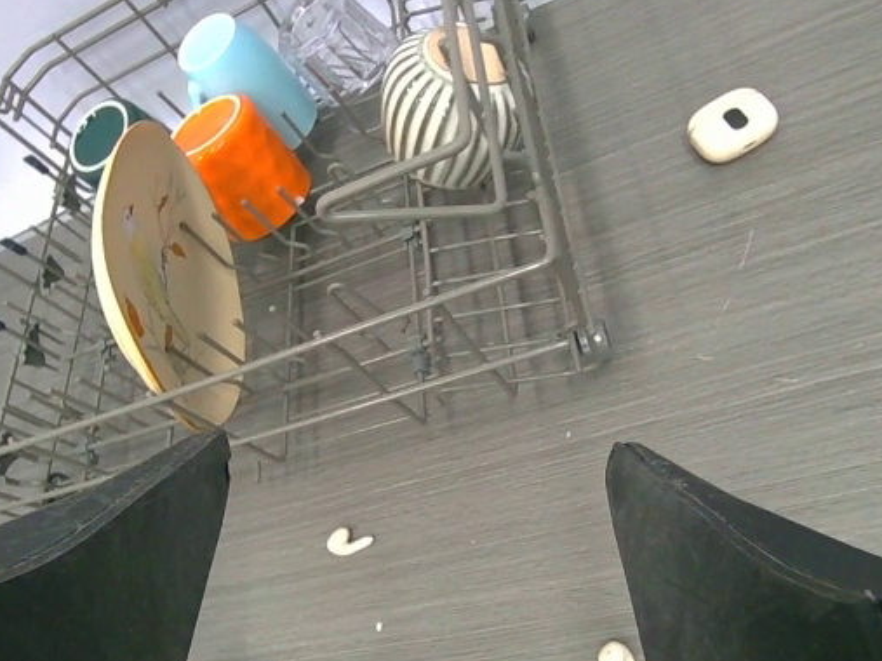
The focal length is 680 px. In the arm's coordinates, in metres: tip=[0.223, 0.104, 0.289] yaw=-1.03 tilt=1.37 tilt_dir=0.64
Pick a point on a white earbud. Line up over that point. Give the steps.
White earbud: pixel (616, 658)
Going straight down, the gripper lands at: (642, 623)
Gap right in the image ≈ -0.014 m
Gap up in the image ≈ -0.019 m
Image right, in the arm's axes = (cos(yaw), sin(yaw)) = (cos(-1.03), sin(-1.03)) = (0.515, -0.857)
Image up, in the arm's axes = (-sin(yaw), cos(yaw)) = (0.857, 0.515)
Move = gap right · image right + gap up · image up = -0.014 · (0.515, -0.857) + (-0.019) · (0.857, 0.515) = (-0.023, 0.002) m
Goal = tip + move = (0.223, 0.104) + (-0.023, 0.002) = (0.200, 0.106) m
Distance to move = √((-0.023)² + 0.002²) = 0.023 m
Lined up before moving (within 0.02 m)? 0.023 ≥ 0.02, so no
